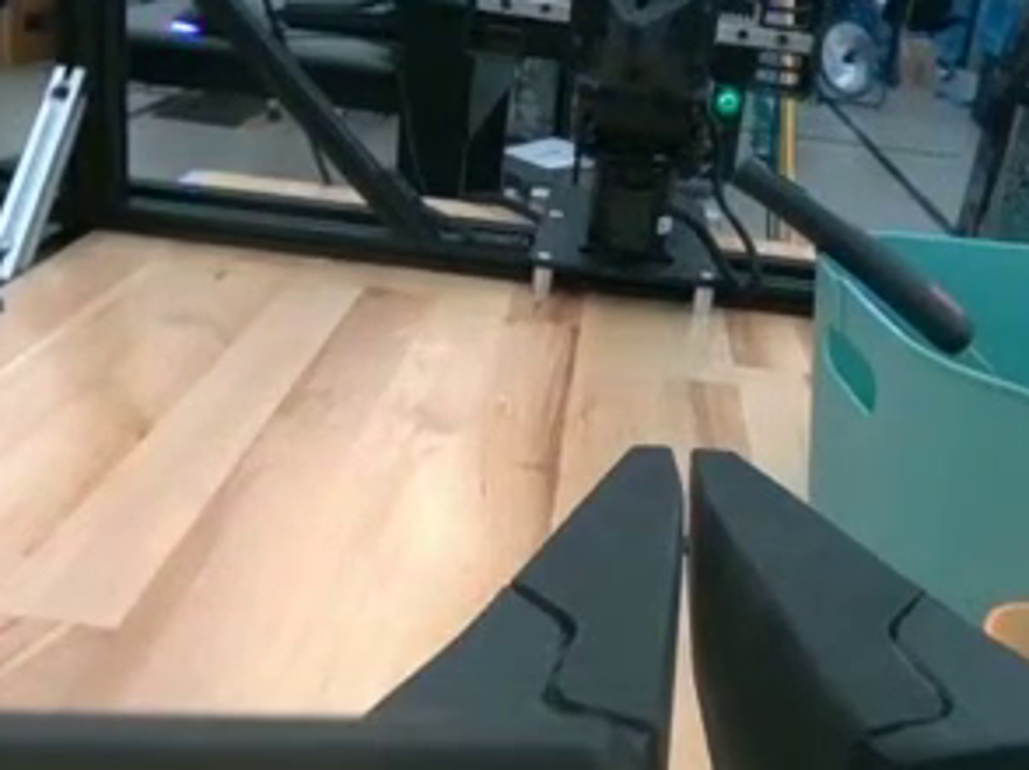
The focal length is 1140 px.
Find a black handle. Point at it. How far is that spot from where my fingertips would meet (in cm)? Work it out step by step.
Where the fingertips would meet: pixel (699, 495), depth ≈ 10.9 cm
Black handle: pixel (859, 253), depth ≈ 47.1 cm
Ahead = object depth − fingertip depth = 47.1 − 10.9 = 36.2 cm
Right of the fingertips ≈ 10.1 cm
Down from the fingertips ≈ -3.9 cm
Distance = √(ahead² + right² + down²) = √(36.2² + 10.1² + (-3.9)²) = 37.8 cm
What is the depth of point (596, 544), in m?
0.082
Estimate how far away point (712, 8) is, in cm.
55.8
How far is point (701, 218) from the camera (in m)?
0.789
